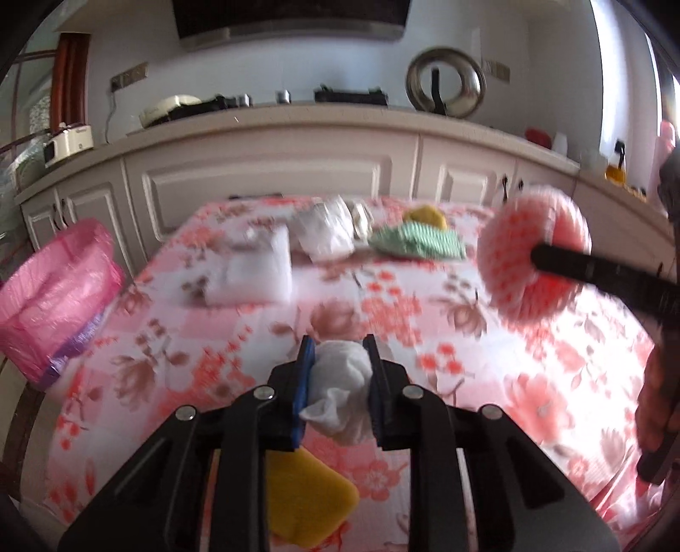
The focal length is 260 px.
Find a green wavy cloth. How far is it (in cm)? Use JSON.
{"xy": [414, 240], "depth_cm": 31.0}
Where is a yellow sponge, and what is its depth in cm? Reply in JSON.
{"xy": [430, 215], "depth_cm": 35.4}
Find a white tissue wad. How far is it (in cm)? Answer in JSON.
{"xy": [336, 411], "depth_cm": 8.5}
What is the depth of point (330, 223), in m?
0.291
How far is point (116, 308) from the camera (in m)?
0.231
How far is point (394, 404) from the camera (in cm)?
7.6
